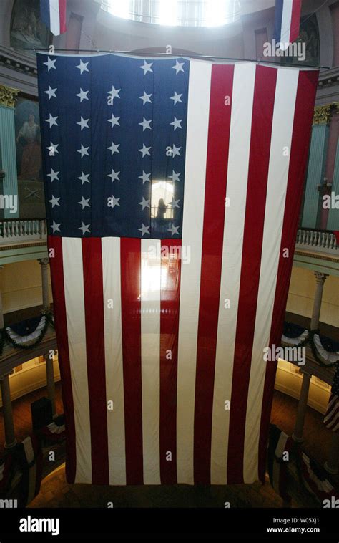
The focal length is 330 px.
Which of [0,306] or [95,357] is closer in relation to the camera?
[95,357]

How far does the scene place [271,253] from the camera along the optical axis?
6.35 meters

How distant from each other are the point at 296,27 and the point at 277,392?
1462 centimetres

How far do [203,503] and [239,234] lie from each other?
33.9 feet

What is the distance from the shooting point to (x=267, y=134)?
19.7 feet

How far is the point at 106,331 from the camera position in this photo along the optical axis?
21.6ft

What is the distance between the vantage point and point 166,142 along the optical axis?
6.00m

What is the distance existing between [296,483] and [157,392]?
661cm

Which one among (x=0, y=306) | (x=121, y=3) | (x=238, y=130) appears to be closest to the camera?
(x=238, y=130)

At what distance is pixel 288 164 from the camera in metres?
6.10

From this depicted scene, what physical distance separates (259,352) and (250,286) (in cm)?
140

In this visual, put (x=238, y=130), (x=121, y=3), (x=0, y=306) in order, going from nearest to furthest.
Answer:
1. (x=238, y=130)
2. (x=0, y=306)
3. (x=121, y=3)

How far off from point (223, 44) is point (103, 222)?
1229 cm

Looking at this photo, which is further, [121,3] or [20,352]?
[121,3]

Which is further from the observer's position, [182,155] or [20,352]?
[20,352]

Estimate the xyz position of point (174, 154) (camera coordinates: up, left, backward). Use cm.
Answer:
(214, -10, -602)

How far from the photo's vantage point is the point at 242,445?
23.1 ft

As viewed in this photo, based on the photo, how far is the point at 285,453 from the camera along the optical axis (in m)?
9.80

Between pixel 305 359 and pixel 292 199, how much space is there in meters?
7.52

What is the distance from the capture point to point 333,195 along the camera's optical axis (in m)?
12.3

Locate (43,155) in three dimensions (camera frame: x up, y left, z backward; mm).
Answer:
(2122, 2292, -6004)

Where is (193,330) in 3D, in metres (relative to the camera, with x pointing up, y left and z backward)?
(-1.18, -0.48, -6.59)

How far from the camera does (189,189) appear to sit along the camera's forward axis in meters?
6.11
